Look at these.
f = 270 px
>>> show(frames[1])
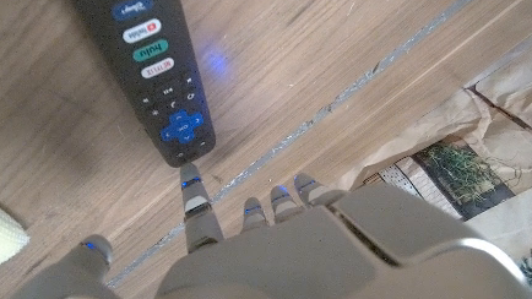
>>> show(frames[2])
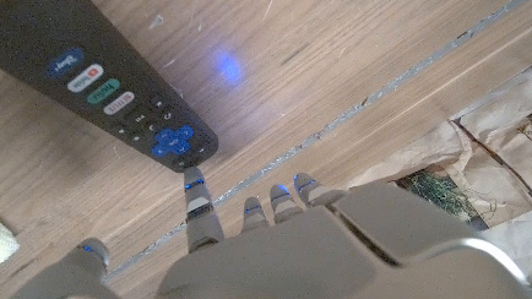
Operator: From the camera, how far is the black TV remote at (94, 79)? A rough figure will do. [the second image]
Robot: 115 mm
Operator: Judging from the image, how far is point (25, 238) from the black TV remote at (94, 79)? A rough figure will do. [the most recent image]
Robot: 165 mm
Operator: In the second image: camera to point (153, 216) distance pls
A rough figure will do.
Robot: 269 mm
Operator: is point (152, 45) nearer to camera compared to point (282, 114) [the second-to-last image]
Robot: Yes
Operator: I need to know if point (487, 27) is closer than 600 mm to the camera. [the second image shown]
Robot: Yes
